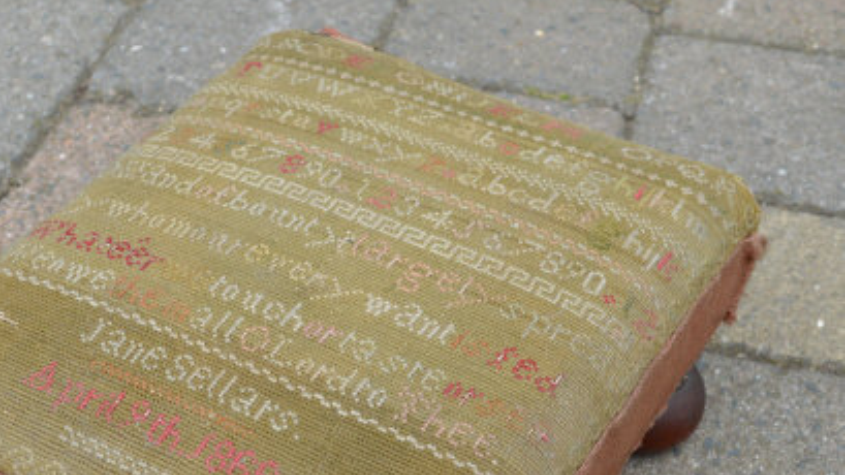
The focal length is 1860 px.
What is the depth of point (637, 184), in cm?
83.7
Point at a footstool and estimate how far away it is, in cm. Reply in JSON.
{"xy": [319, 391], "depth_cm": 74.0}
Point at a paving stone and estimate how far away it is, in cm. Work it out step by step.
Pixel: (521, 38)
Endpoints: (397, 21), (639, 52)
Span in the image = √((639 - 397)² + (52 - 21)²) = 244 px
True span ≈ 16.1 cm
Distance = focal length · true span / span in the image = 1860 · 16.1 / 244 = 122.7 cm
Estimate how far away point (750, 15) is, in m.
1.244
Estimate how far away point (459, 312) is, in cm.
76.8
